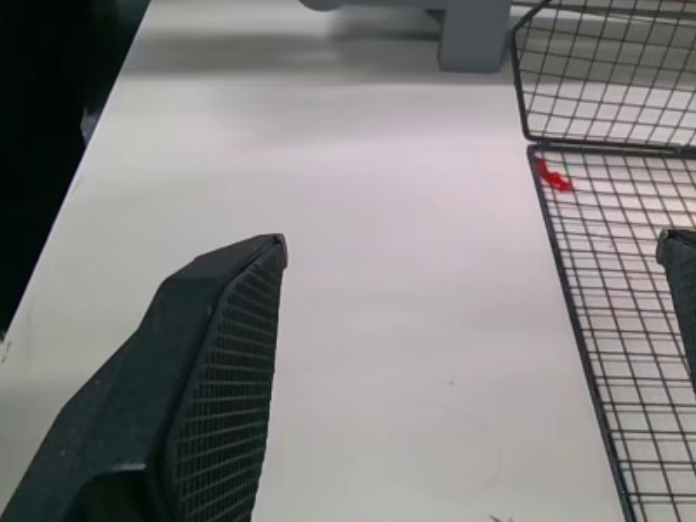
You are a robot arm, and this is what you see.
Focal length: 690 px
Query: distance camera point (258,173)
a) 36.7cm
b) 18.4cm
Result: a
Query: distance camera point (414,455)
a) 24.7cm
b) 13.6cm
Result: a
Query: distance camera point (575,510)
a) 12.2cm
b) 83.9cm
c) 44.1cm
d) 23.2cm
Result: d
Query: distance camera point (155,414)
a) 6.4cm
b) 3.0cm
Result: a
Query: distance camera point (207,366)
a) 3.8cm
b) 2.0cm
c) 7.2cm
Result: c
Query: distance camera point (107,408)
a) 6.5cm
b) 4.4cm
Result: a
